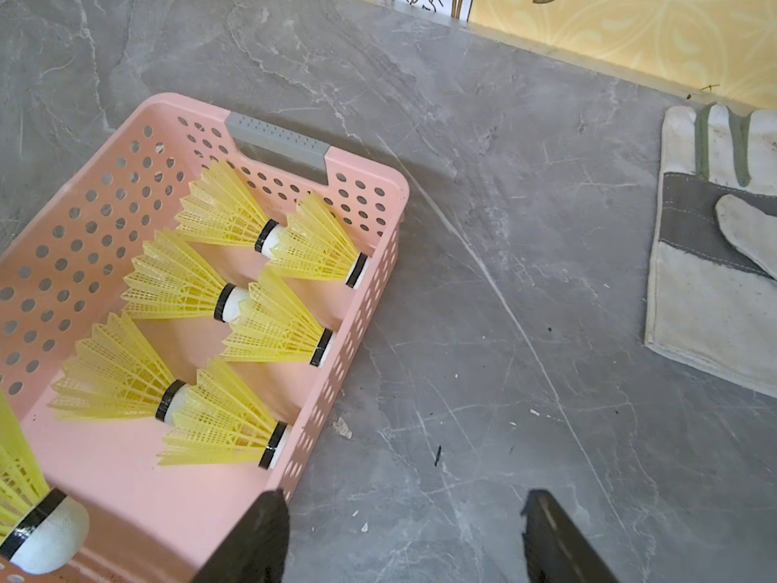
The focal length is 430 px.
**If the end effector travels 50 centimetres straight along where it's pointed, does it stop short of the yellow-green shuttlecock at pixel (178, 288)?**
nope

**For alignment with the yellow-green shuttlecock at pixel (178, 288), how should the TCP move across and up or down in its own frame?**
15.6 centimetres left and 6.2 centimetres down

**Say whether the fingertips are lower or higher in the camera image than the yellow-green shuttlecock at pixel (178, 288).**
lower

